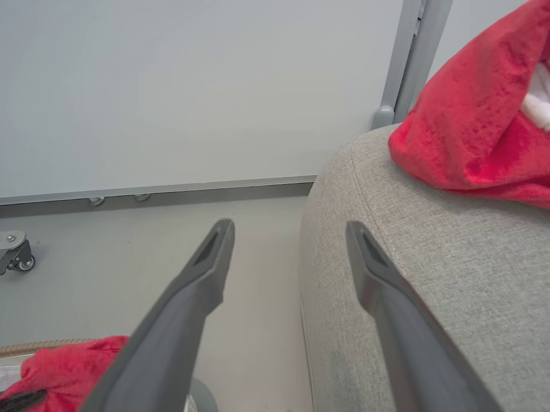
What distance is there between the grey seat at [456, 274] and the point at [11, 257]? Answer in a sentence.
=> My estimate is 73.0 centimetres.
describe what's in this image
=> Two grey gripper fingers point into a scene with a rounded light grey upholstered piece on the right, red fabric items at upper right and lower left, a pale floor, a caster at the left edge and white panels behind.
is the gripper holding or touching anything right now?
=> No, the fingers are open with nothing between them.
